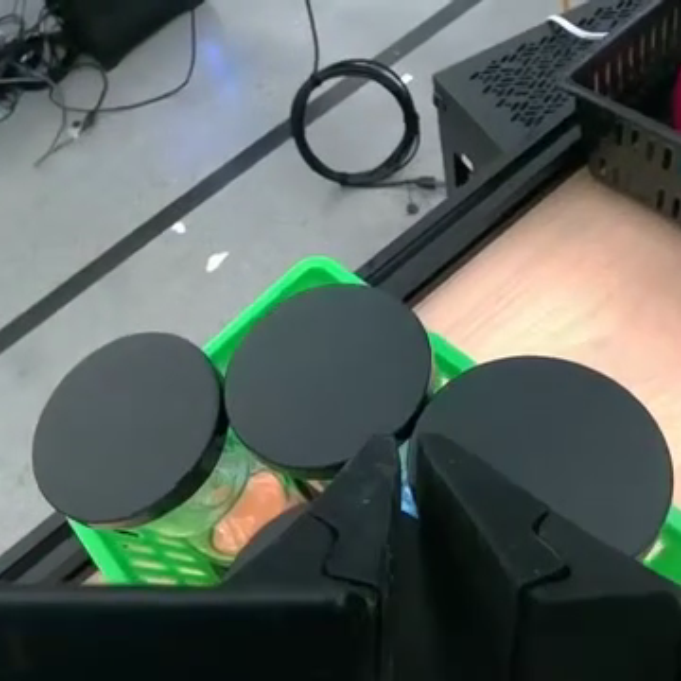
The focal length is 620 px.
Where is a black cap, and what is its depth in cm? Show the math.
Position in the image: (133, 422)
Edge pixels: (41, 491), (216, 375)
Size in pixels = √((216 - 41)² + (491 - 375)²) = 210 px
Physical size ≈ 4.6 cm
Distance = focal length · physical size / size in pixels = 620 · 4.6 / 210 = 13.6 cm
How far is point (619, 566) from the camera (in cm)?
6.2
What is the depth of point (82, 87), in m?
1.948
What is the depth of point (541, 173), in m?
0.257
